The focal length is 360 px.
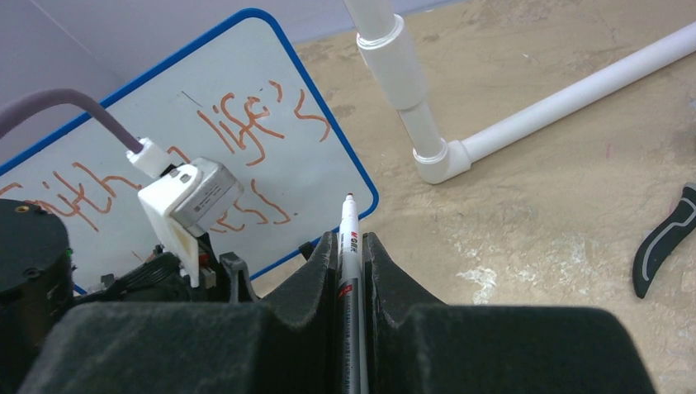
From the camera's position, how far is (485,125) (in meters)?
0.394

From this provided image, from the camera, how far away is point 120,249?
334 millimetres

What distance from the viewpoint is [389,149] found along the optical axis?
1.407 feet

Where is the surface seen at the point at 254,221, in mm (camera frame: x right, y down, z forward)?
(-90, 24, 346)

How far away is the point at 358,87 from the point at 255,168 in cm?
24.9

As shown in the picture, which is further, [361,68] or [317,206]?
[361,68]

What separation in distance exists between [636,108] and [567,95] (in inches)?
2.55

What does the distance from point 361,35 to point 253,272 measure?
256 millimetres

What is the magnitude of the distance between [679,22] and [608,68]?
11.1cm

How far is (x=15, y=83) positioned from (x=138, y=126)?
610mm

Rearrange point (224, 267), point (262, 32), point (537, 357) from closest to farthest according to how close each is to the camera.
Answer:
point (537, 357) < point (224, 267) < point (262, 32)

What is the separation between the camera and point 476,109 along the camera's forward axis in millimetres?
410

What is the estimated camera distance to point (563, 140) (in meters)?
0.348

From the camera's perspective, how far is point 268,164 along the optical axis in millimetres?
319

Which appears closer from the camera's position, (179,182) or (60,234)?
(60,234)

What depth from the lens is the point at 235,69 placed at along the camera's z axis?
27.5 centimetres

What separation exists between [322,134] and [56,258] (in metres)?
0.208

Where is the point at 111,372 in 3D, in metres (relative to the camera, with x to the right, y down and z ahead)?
(-0.021, 0.015, 0.031)

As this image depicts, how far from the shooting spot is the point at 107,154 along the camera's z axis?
0.288 metres

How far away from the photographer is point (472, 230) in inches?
13.28

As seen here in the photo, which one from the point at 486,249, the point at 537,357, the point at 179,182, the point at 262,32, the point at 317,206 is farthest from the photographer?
the point at 317,206

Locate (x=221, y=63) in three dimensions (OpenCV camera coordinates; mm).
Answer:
(-95, -100, 271)

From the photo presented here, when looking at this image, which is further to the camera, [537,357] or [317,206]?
[317,206]
